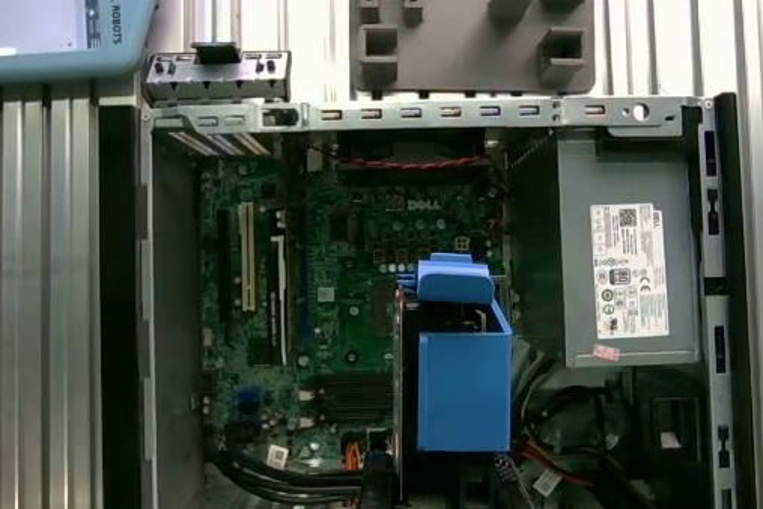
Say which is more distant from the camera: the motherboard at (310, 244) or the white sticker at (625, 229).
The motherboard

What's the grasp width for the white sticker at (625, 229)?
About 1.6in

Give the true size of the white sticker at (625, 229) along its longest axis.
About 3.0in

